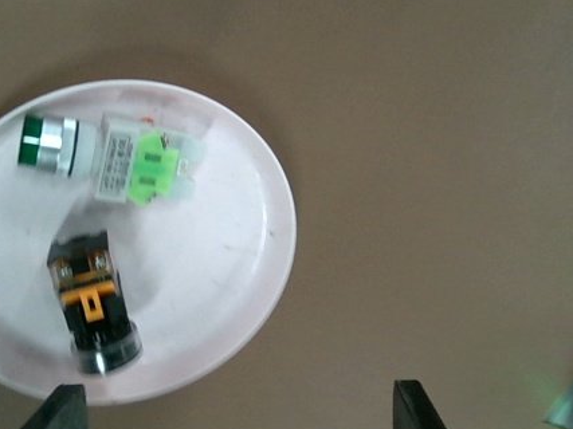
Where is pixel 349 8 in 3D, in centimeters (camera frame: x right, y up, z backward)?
(3.5, 11.4, -28.3)

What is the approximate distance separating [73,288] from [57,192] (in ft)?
0.16

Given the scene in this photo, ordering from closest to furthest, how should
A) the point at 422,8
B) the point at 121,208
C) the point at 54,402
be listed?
1. the point at 54,402
2. the point at 121,208
3. the point at 422,8

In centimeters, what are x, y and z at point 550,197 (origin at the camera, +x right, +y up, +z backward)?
(20.7, 1.3, -40.9)

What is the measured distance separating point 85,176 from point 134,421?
17.9 cm

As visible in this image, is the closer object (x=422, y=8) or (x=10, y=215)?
(x=10, y=215)

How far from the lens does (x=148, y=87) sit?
0.24m

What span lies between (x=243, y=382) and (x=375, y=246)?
13.0cm

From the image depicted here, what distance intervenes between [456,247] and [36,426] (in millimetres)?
325

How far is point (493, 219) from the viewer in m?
0.39

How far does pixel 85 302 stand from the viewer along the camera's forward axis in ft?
0.82

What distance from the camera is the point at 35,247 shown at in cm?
26.6

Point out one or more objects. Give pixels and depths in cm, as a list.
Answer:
- pale round plate (226, 274): 31.8 cm
- orange switch (91, 302): 25.2 cm

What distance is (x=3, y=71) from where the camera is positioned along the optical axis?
230 millimetres

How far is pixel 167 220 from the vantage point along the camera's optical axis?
0.950 feet

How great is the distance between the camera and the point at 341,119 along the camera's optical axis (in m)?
0.31

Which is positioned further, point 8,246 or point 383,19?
point 383,19

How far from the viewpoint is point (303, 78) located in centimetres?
28.9
